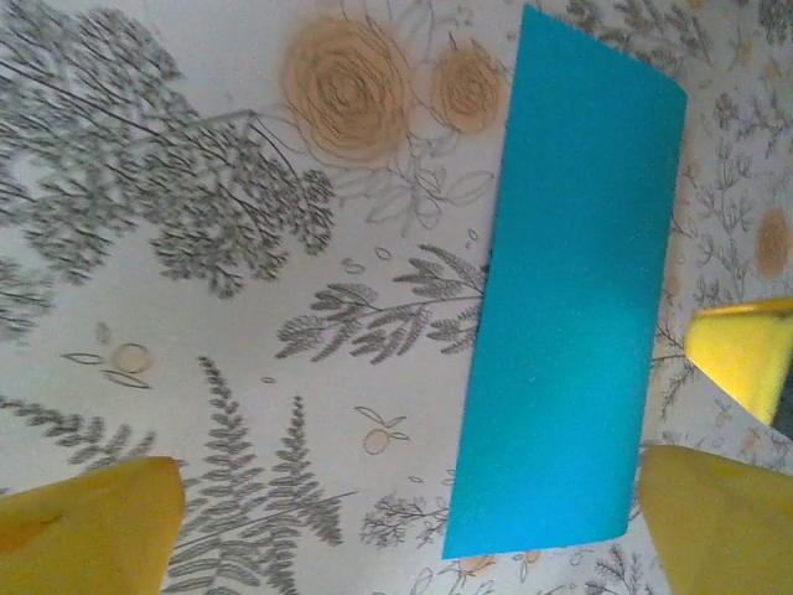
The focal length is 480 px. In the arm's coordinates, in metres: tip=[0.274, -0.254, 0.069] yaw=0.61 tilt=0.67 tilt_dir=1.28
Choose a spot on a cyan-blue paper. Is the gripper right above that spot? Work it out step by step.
Cyan-blue paper: pixel (560, 368)
Spot straight below the gripper: (312, 410)
Gap right in the picture ≈ 0.101 m
Gap up in the picture ≈ 0.000 m
Picture right, in the arm's axes = (cos(yaw), sin(yaw)) = (cos(0.61), sin(0.61)) = (0.820, 0.573)
Picture up, in the arm's axes = (-sin(yaw), cos(yaw)) = (-0.573, 0.820)
Move = gap right × picture right + gap up × picture up = 0.101 × (0.820, 0.573) + 0.000 × (-0.573, 0.820) = (0.083, 0.058) m
Goal = tip + move = (0.274, -0.254) + (0.083, 0.058) = (0.357, -0.196) m
Distance to move = √(0.083² + 0.058²) = 0.101 m
Lined up (within 0.02 m)? 0.101 ≥ 0.02, so no
